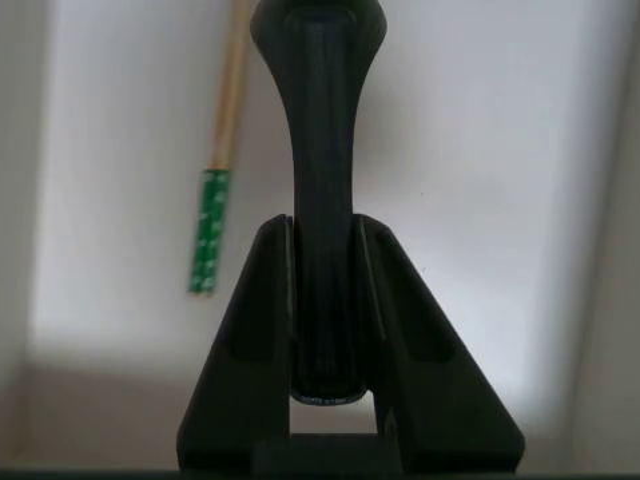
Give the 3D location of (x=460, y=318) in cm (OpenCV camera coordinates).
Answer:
(8.2, 4.7, 26.5)

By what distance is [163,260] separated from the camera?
257 mm

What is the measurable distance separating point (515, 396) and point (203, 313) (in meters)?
0.193

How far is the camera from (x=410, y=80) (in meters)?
0.254

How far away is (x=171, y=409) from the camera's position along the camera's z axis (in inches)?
10.28

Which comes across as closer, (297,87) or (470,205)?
(297,87)

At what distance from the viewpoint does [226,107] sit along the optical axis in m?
0.249

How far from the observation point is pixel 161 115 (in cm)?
25.0

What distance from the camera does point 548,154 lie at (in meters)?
0.258

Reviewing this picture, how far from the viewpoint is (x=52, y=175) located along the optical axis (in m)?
0.246

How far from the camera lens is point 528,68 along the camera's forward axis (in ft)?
0.842

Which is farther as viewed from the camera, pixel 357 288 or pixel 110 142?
pixel 110 142

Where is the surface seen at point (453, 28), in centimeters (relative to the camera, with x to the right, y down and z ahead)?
(7.6, -12.2, 25.6)

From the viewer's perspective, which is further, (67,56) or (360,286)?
(67,56)

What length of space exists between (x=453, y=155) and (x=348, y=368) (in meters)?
0.175

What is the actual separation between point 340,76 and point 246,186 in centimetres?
12.8

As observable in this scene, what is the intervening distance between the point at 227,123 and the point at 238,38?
0.159ft

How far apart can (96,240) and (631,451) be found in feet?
1.005

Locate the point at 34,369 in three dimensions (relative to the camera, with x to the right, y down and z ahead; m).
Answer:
(-0.178, 0.081, 0.257)

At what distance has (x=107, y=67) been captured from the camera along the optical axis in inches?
9.64
